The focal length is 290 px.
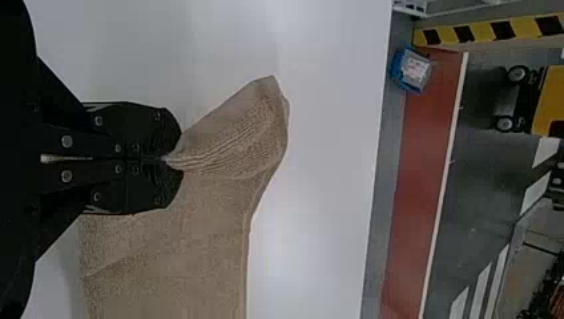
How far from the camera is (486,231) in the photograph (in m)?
3.904

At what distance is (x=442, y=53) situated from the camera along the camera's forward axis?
7.440 ft

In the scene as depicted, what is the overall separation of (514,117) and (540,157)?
2.824 meters

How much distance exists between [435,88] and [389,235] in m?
1.250

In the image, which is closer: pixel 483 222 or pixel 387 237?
pixel 387 237

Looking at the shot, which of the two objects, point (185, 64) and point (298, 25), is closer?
point (185, 64)

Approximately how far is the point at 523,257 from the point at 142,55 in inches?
299.22

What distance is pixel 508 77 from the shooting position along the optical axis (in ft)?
10.644

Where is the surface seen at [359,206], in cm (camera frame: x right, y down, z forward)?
(13.4, 8.4, 49.8)

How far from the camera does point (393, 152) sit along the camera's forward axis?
2110mm

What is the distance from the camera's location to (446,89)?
2.425 meters

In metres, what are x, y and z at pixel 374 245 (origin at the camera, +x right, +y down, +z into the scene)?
(0.715, 0.675, 2.226)

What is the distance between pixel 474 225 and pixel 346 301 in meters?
3.782

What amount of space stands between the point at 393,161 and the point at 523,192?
13.770 ft

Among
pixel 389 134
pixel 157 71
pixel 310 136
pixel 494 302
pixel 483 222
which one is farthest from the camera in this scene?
pixel 494 302

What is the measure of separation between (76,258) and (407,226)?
262.7 centimetres

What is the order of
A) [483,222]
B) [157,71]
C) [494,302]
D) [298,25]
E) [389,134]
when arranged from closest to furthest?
1. [157,71]
2. [298,25]
3. [389,134]
4. [483,222]
5. [494,302]

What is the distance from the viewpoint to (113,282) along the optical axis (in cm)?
24.4

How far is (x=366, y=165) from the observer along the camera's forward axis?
0.484 meters

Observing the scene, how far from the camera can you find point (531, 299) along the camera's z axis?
712.6 cm

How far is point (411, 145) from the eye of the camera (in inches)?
88.97

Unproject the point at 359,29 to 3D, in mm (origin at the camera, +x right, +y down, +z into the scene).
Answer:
(109, -180, 402)
